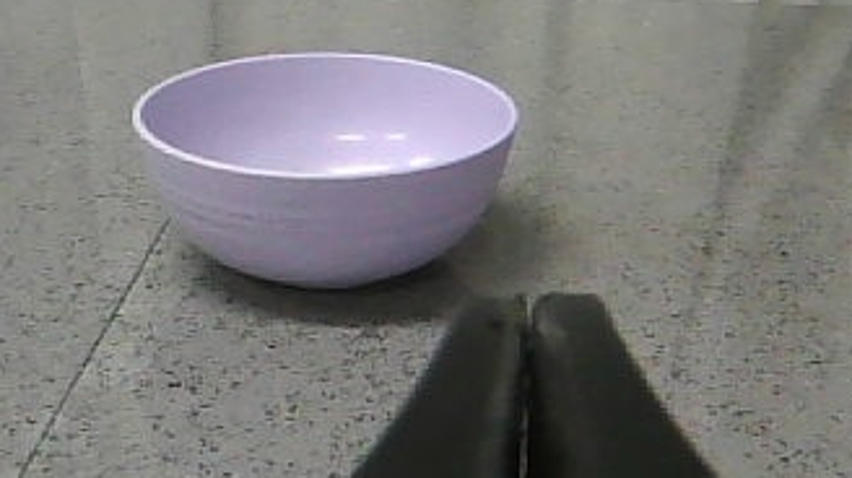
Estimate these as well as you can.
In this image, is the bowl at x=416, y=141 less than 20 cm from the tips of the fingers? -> no
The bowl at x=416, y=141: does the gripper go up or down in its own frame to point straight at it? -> down
